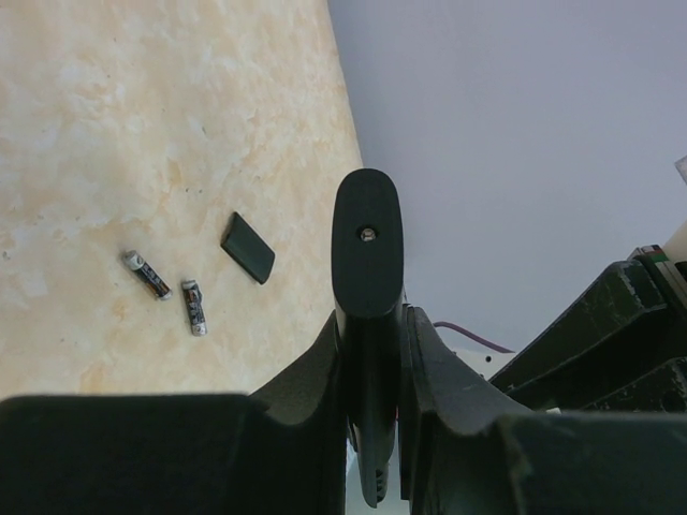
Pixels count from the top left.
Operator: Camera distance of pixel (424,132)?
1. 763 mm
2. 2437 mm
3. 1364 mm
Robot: 1
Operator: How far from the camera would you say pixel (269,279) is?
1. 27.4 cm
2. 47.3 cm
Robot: 2
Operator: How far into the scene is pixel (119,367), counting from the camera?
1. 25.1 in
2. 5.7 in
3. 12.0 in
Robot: 3
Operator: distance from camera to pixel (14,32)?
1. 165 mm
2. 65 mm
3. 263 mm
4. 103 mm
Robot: 3
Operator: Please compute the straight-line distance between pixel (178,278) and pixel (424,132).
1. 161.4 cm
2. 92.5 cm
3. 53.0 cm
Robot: 3
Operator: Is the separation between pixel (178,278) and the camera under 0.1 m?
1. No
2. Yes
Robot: 1
